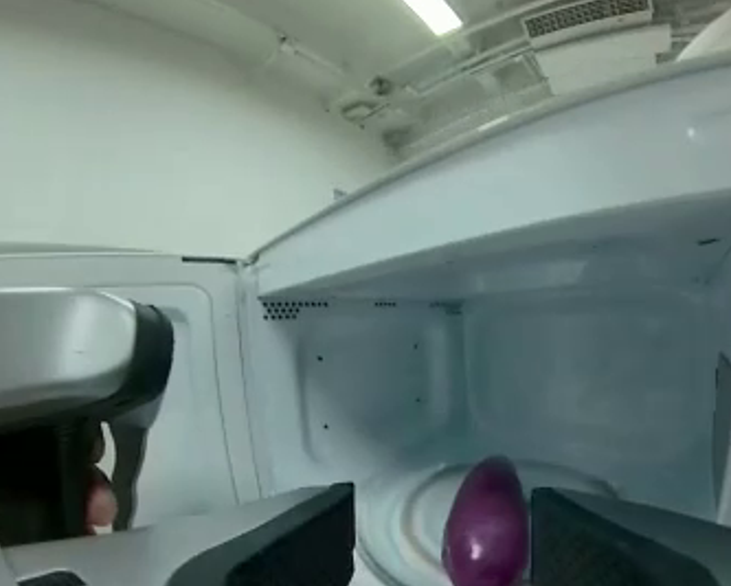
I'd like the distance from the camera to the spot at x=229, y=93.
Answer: It's roughly 230.6 centimeters from the lens.
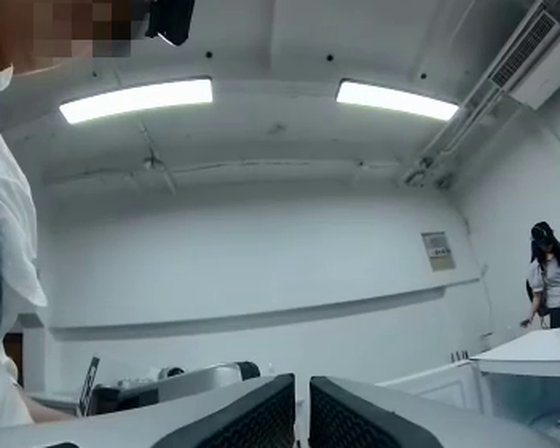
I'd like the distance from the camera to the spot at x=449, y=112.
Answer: It's roughly 182.1 centimeters from the lens.
